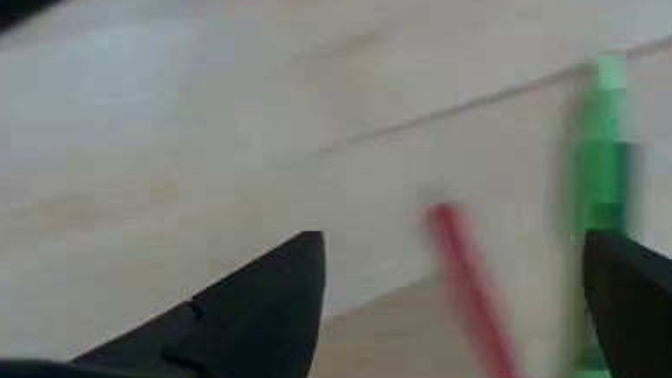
Relative to where the hand is now, is the green marker at pixel column 601, row 189 left or right?
a. right b. left
a.

If I want the fingers aimed exactly at the red pen at pixel column 473, row 312, how do I shift them without going forward?
a. right by 0.009 metres / down by 0.044 metres b. right by 0.009 metres / up by 0.044 metres
a.

Approach-axis distance from fingertips to the red pen at pixel column 473, row 312, please.
a. 0.045 metres b. 0.066 metres
a.

Along the approach direction, how far must the gripper still advance to reach the green marker at pixel column 601, row 189?
a. 0.067 metres b. 0.045 metres c. 0.098 metres
a.

